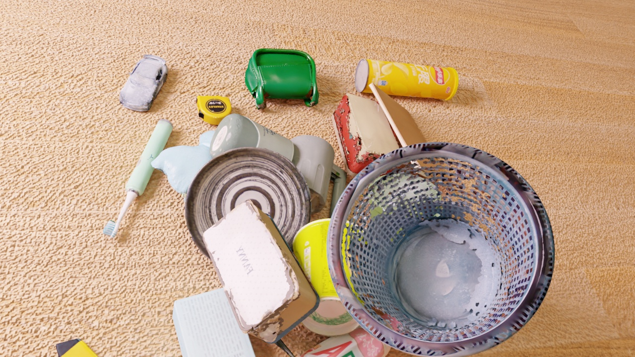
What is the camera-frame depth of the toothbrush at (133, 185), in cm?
68.3
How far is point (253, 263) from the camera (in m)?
0.532
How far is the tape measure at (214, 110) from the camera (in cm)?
79.7
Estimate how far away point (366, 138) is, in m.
0.772
